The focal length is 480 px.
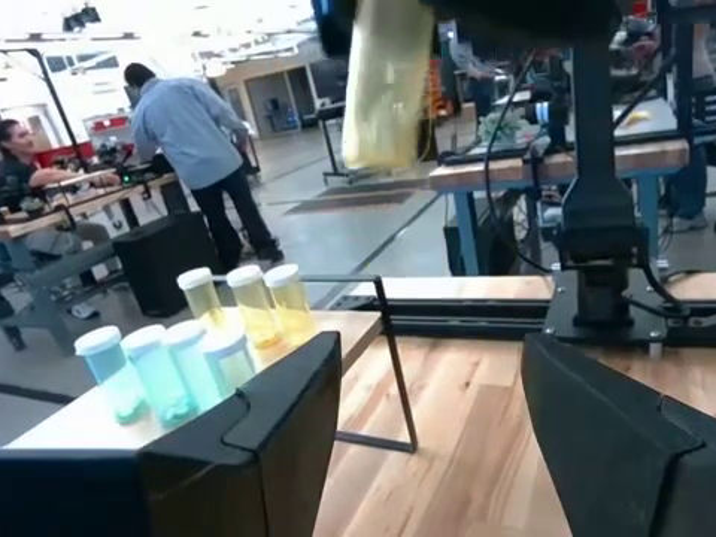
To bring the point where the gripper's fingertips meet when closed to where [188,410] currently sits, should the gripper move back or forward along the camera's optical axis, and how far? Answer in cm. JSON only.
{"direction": "forward", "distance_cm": 20.9}

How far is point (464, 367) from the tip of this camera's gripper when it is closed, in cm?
46.2

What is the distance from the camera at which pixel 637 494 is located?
0.063 meters

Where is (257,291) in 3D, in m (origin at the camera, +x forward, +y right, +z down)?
(0.381, -0.077, 0.018)

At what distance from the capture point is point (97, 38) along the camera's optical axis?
4545 millimetres

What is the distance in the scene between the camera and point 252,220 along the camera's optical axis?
350.5 centimetres

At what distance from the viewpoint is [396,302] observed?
0.705m

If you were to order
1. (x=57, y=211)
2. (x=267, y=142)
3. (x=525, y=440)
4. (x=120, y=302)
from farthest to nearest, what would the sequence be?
(x=267, y=142), (x=120, y=302), (x=57, y=211), (x=525, y=440)

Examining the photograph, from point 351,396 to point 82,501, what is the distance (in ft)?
1.740

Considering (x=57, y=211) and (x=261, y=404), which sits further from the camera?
(x=57, y=211)

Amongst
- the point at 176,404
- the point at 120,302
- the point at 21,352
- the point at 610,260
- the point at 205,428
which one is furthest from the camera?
the point at 120,302

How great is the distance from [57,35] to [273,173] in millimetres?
2238

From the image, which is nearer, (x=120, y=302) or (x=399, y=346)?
(x=399, y=346)

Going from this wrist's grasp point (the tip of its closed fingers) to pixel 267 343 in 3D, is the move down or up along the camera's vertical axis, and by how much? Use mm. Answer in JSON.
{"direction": "down", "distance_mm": 39}

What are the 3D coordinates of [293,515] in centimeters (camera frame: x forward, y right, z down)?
(7.0, -0.9, 3.6)

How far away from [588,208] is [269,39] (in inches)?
208.29

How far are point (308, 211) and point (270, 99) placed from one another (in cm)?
131.8

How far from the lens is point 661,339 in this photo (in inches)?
18.48

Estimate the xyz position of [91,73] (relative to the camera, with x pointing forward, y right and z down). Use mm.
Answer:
(4462, -2349, -1725)

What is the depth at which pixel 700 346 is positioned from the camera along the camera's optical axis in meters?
0.473

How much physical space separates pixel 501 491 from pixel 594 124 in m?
0.353

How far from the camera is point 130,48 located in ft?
15.436

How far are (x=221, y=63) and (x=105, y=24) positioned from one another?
103.2cm

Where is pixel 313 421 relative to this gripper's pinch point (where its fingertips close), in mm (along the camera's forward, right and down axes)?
(-28, -26, 5)

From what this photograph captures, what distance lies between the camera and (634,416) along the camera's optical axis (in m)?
0.065

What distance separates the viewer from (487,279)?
725mm
